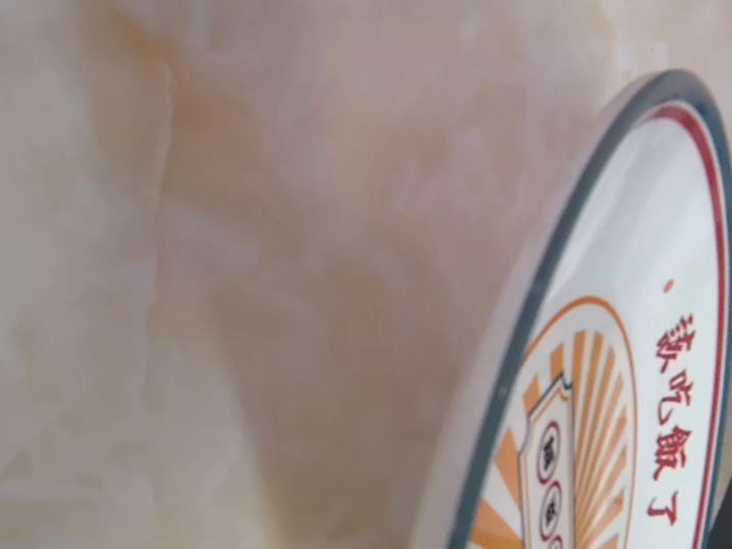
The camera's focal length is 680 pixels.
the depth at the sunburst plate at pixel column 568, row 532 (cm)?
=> 14.2 cm or so.
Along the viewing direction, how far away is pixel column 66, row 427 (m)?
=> Roughly 0.135 m from the viewpoint.
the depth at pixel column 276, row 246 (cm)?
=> Maybe 16.7 cm.
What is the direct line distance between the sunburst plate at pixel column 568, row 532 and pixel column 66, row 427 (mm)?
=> approx 107 mm
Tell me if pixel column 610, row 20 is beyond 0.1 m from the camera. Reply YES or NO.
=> YES
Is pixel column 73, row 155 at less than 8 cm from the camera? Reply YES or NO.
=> NO
